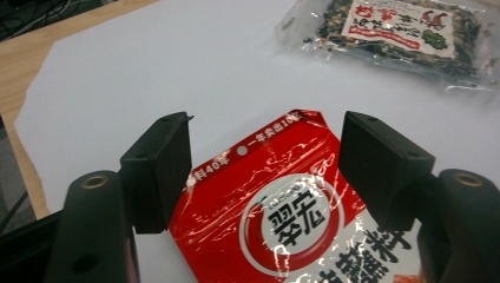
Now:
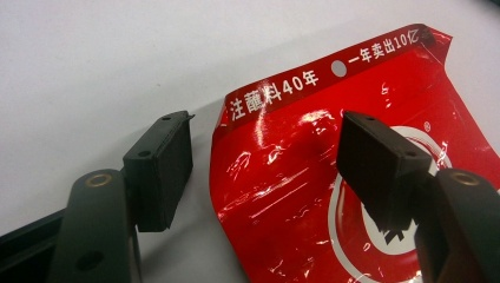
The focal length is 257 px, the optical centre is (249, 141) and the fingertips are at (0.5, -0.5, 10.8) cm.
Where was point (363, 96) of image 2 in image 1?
[259, 164]
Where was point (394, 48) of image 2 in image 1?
[282, 127]
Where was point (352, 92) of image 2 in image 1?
[252, 162]
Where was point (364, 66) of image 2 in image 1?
[260, 145]
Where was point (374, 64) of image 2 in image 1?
[267, 141]
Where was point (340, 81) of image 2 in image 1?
[243, 158]
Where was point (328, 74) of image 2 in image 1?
[235, 155]
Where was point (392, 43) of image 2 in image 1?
[280, 124]
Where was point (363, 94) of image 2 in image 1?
[259, 163]
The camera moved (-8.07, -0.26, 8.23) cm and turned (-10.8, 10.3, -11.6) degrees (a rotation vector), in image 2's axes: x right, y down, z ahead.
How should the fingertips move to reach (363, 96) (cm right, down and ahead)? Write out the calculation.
Match in image 1: (259, 164)
Lens distortion: small
Without the rotation = (259, 164) rotated by (10.8, -10.3, 11.6) degrees = (213, 112)
Parallax in x = 213 - 363 = -150 px
Pixels from centre = 213 - 249 = -36 px
Depth = (focal length × move right - pixels from centre × move ahead) / parallax = (257 × (-8.07) - (-36) × 8.23) / (-150) = (-2073.99 - (-296.28)) / (-150) = -1777.71 / (-150) = 11.9 cm
Right of the camera = (x - centre x) × depth / focal length = (363 - 249) × 11.9 / 257 = 5.3 cm
Down from the camera = (y - centre y) × depth / focal length = (96 - 141) × 11.9 / 257 = -2.1 cm
From the fingertips = (right, down, depth) - fingertips = (5.3, -2.1, 11.9) - (0.5, -0.5, 10.8) = (4.8, -1.6, 1.1) cm
Between the fingers? maybe
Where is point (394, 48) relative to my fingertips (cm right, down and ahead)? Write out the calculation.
Match in image 1: (282, 127)
Lens distortion: small
Without the rotation = (282, 127) rotated by (10.8, -10.3, 11.6) degrees = (243, 80)
Parallax in x = 243 - 394 = -151 px
Pixels from centre = 243 - 249 = -6 px
Depth = (focal length × move right - pixels from centre × move ahead) / parallax = (257 × (-8.07) - (-6) × 8.23) / (-151) = (-2073.99 - (-49.38)) / (-151) = -2024.61 / (-151) = 13.4 cm
Right of the camera = (x - centre x) × depth / focal length = (394 - 249) × 13.4 / 257 = 7.6 cm
Down from the camera = (y - centre y) × depth / focal length = (48 - 141) × 13.4 / 257 = -4.8 cm
From the fingertips = (right, down, depth) - fingertips = (7.6, -4.8, 13.4) - (0.5, -0.5, 10.8) = (7.1, -4.3, 2.6) cm
Between the fingers? no
